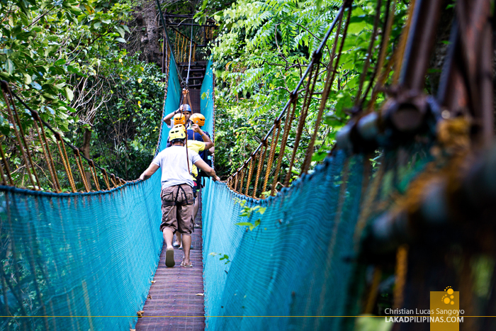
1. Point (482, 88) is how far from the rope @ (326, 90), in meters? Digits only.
1.33
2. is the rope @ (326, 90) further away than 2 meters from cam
Yes
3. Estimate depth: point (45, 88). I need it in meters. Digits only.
6.78
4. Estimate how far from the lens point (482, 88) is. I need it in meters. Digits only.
3.50
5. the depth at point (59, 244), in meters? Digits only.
5.04
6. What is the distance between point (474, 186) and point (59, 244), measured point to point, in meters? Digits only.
3.07
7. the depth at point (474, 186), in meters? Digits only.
3.37
